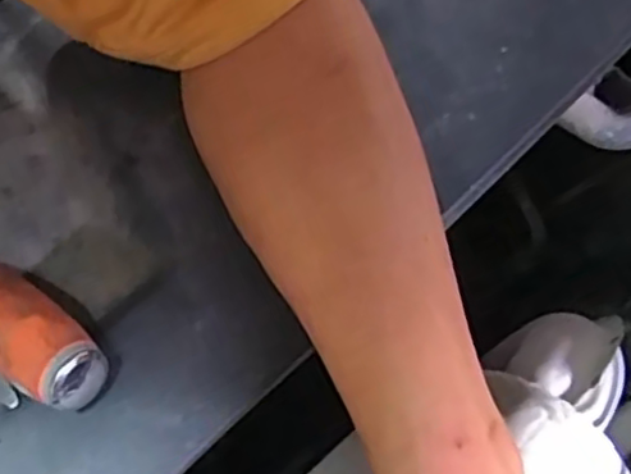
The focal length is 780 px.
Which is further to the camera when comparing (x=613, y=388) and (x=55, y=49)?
(x=613, y=388)

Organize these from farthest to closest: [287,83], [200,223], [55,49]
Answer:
[55,49] → [200,223] → [287,83]

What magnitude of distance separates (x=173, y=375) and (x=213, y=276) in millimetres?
42

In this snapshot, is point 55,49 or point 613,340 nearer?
point 55,49

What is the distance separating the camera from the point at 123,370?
0.953ft

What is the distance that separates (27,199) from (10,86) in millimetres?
66

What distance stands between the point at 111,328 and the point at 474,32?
0.208 m

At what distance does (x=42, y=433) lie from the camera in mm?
279

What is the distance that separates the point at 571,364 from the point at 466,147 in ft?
0.567

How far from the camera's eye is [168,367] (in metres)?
0.292

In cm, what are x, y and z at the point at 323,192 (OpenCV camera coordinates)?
(0.2, -1.5, 26.6)

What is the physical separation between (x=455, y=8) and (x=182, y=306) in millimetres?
189

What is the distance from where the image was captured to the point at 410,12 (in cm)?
37.1

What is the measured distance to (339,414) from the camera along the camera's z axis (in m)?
0.876

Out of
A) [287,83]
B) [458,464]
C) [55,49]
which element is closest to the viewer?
[458,464]

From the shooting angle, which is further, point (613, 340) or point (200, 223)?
point (613, 340)

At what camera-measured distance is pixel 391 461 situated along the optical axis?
24.6cm

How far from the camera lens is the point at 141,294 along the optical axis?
12.09 inches

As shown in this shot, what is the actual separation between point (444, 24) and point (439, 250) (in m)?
0.135

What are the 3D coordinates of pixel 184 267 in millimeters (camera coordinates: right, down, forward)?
(-52, 12, 308)

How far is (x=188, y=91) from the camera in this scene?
31.6 centimetres

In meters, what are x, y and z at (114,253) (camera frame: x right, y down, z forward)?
(-0.087, 0.007, 0.333)

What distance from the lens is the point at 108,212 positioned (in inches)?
13.07
